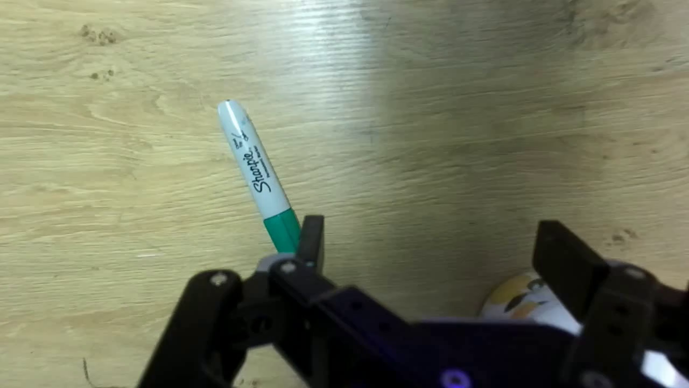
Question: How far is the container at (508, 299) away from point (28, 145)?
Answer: about 374mm

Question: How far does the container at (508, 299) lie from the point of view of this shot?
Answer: about 279mm

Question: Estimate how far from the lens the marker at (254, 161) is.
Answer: about 287mm

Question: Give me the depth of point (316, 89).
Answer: about 291mm

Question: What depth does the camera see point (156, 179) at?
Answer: about 302mm

